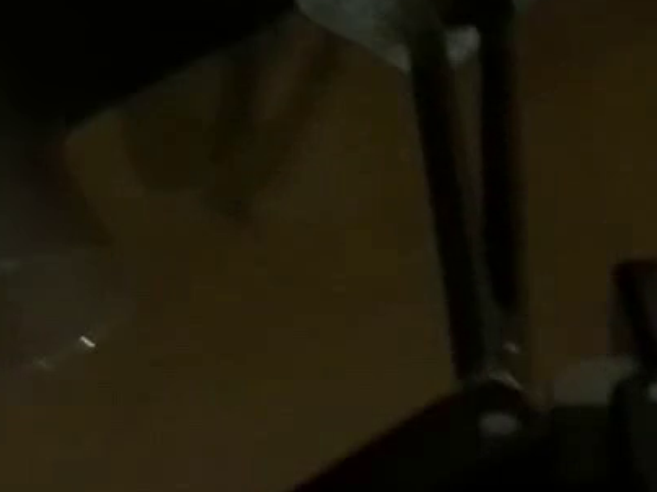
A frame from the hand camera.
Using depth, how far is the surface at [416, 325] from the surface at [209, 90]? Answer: Approximately 18.2 cm.
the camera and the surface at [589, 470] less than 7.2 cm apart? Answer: Nope.
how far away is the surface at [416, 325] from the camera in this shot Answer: Approximately 59.5 cm.
